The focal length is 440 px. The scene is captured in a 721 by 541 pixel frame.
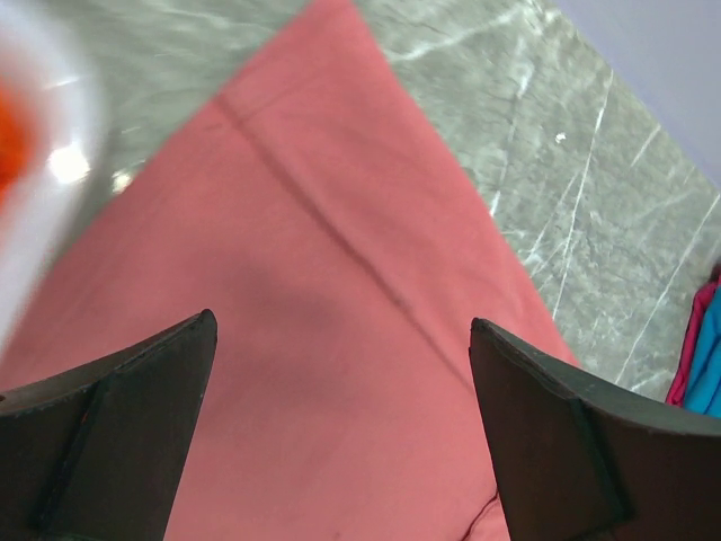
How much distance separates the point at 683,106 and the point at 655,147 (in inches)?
1.68

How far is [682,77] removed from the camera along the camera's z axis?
393 mm

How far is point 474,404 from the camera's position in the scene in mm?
373

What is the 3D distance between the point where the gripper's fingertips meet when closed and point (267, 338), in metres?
0.147

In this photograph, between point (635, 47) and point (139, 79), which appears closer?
point (139, 79)

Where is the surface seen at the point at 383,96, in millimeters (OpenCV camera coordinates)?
(17, -122, 302)

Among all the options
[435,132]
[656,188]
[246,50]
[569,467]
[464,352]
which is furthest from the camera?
[656,188]

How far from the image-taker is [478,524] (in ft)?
1.284

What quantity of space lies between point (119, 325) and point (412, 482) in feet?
0.818

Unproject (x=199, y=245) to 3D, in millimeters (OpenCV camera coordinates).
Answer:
(-93, -17, 259)

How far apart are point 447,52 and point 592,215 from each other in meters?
0.212

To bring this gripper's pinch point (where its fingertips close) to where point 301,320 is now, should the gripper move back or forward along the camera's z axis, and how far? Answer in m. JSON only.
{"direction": "forward", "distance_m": 0.144}

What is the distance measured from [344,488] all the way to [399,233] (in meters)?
0.191

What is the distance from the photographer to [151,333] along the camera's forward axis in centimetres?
25.2

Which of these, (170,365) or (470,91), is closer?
(170,365)

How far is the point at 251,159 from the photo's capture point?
267 mm

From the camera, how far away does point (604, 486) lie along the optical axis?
0.067 metres

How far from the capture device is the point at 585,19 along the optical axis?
0.374 meters

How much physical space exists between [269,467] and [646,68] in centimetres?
46.6

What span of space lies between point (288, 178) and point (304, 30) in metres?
0.092

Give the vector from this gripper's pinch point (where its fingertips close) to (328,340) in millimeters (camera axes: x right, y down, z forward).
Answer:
(-15, 29, 155)

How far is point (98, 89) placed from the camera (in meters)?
0.227

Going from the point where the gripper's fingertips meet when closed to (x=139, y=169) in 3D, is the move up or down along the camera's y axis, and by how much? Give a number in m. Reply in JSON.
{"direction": "up", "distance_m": 0.074}

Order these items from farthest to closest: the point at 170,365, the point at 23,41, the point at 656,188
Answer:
1. the point at 656,188
2. the point at 23,41
3. the point at 170,365

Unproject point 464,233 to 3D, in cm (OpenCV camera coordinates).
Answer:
(8.3, -3.1, 34.8)

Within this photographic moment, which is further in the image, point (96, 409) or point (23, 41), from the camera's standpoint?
point (23, 41)

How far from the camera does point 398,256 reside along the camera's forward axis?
1.058 ft
